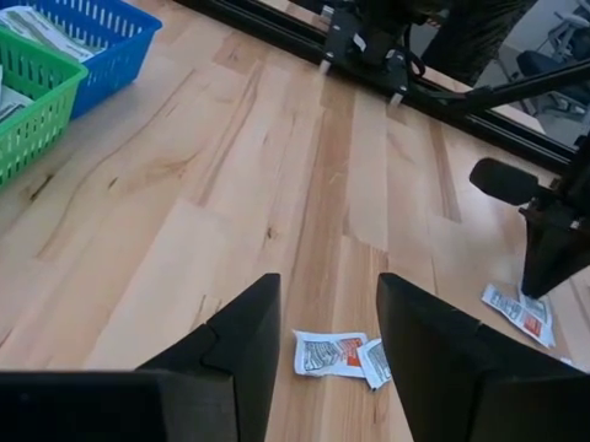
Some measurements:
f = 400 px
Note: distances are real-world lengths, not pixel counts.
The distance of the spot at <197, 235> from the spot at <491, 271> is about two hundred seventy-two millimetres.
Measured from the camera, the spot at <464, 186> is four hundred sixty-three millimetres away.
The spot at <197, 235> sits two hundred seventy-nine millimetres from the camera.
